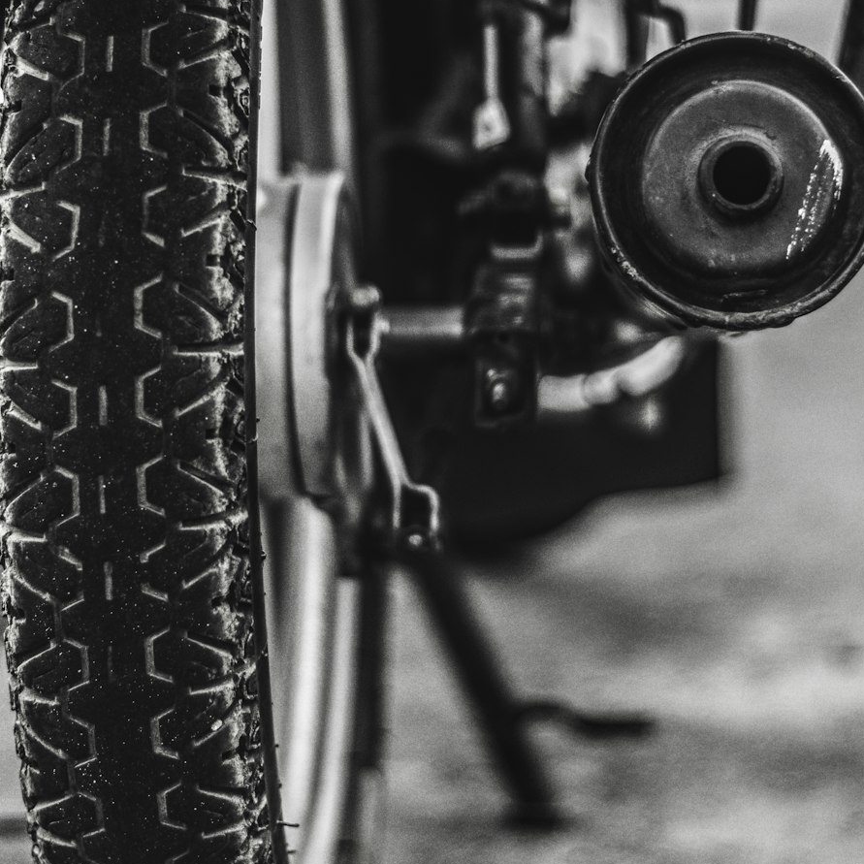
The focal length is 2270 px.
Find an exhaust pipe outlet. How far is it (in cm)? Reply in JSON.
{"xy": [737, 184], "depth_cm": 74.7}
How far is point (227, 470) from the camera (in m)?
0.751
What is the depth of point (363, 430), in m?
0.887
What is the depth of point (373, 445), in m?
0.876
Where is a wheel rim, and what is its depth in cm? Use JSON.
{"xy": [291, 519], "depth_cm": 101.9}
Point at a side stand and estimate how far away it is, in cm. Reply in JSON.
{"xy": [484, 688], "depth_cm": 115.7}
